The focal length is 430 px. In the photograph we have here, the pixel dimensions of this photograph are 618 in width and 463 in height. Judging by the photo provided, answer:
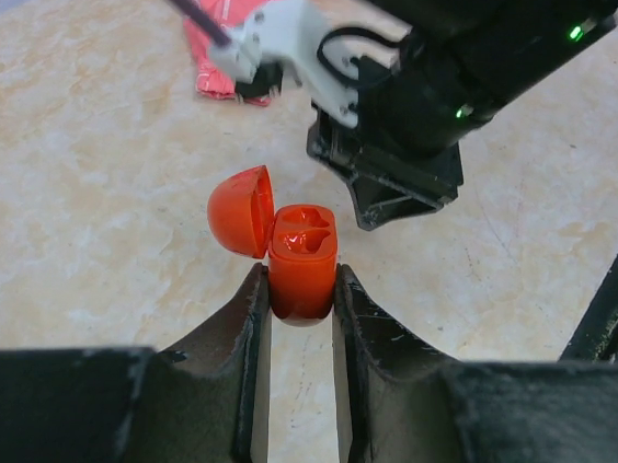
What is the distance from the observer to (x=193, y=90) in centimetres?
46.1

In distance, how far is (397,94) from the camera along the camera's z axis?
0.228 m

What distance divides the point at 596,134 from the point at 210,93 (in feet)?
1.371

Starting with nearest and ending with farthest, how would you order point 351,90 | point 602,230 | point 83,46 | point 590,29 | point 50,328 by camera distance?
point 590,29, point 351,90, point 50,328, point 602,230, point 83,46

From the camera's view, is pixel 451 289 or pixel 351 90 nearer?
pixel 351 90

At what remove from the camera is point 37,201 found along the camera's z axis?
38.6 cm

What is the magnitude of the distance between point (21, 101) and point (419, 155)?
42.8 cm

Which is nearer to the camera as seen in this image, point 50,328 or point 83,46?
point 50,328

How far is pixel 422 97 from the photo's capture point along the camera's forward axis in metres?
0.219

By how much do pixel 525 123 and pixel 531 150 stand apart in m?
0.038

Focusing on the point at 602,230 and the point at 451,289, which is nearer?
the point at 451,289

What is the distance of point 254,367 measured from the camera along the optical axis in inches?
3.53

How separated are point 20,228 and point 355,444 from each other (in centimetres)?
39.5

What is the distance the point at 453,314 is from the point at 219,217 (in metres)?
0.287

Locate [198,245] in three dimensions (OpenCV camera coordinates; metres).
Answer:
(-0.096, 0.012, 0.374)

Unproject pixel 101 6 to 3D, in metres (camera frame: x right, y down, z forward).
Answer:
(-0.261, -0.283, 0.521)

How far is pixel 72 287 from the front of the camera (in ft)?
1.149

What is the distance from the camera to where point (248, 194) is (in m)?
0.119

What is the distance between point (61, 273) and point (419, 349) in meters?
0.357

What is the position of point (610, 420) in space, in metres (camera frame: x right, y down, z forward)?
(0.022, 0.014, 0.032)

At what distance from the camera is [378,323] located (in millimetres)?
97

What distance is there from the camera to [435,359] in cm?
7.6

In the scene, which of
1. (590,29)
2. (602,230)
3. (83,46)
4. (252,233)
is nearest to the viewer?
(252,233)
